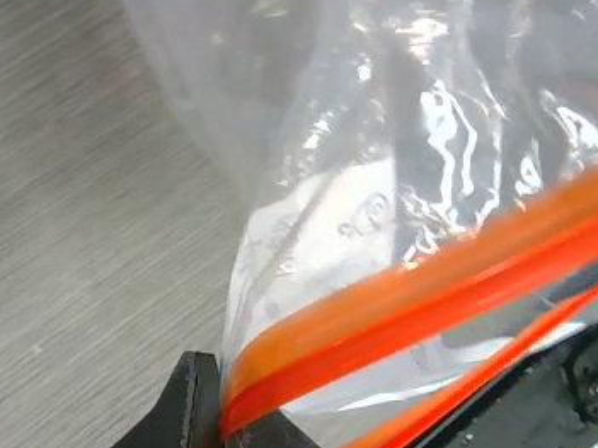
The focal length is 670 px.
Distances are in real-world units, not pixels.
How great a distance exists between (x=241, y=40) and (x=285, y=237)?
9.2 cm

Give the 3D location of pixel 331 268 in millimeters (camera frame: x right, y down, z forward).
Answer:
(15, 22, 324)

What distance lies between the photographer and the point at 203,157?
0.301m

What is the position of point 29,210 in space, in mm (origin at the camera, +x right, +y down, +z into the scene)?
(-109, -6, 263)

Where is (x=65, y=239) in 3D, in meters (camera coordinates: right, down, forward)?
(-0.098, 0.006, 0.273)

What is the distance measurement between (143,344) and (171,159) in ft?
0.281

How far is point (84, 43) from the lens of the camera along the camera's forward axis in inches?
10.41

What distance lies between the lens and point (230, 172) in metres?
0.309

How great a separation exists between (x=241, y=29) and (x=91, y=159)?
0.285 feet

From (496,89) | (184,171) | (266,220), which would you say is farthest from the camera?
(496,89)

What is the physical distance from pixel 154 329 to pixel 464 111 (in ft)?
0.638

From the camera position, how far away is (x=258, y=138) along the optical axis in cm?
31.2

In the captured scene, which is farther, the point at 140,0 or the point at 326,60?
the point at 326,60

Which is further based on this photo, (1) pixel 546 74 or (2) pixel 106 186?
(1) pixel 546 74

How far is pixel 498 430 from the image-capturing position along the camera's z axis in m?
0.451

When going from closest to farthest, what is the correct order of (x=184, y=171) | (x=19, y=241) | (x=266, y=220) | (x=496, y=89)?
1. (x=19, y=241)
2. (x=184, y=171)
3. (x=266, y=220)
4. (x=496, y=89)

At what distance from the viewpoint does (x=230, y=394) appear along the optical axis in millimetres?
111

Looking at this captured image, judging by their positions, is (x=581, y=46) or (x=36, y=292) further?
(x=581, y=46)

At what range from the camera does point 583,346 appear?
47.4 cm

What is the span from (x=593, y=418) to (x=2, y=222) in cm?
43.2

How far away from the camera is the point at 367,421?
38.1 cm

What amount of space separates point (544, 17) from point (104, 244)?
26.7 cm

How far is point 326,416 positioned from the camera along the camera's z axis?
0.367 m
